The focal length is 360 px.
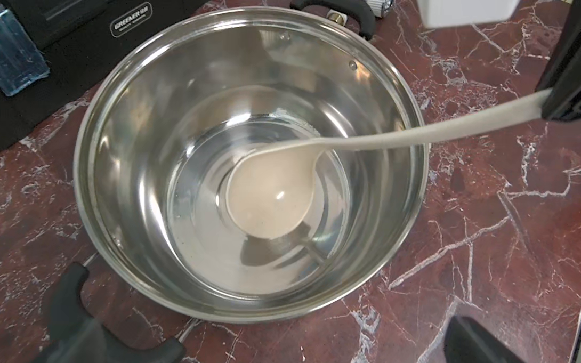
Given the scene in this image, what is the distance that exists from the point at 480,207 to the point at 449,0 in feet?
1.050

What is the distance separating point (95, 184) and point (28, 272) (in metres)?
0.147

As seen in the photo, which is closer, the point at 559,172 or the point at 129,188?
the point at 129,188

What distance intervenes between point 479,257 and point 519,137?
0.507ft

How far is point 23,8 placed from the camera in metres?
0.298

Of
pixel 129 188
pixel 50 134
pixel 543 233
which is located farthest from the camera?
pixel 50 134

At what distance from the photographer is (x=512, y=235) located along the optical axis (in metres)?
0.367

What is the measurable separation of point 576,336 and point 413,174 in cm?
20.6

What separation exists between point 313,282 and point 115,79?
23.3 centimetres

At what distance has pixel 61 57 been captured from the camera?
0.361 m

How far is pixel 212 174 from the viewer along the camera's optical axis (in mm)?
379

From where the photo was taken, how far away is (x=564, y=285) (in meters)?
0.349

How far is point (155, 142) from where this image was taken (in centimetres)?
33.7

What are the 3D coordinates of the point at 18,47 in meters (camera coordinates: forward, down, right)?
(0.312, -0.118, -0.256)

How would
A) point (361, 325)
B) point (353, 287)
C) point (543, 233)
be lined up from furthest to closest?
point (543, 233) > point (361, 325) > point (353, 287)

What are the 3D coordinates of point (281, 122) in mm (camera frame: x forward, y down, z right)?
(407, -65, -11)

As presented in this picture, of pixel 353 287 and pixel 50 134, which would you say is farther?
pixel 50 134

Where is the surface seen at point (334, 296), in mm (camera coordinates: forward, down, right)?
(218, 60, 24)

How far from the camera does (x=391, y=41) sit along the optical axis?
0.485 meters

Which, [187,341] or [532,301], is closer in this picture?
[187,341]

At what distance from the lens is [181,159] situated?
0.372 m

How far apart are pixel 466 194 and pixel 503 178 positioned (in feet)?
0.160

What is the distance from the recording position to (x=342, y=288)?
22.4 cm
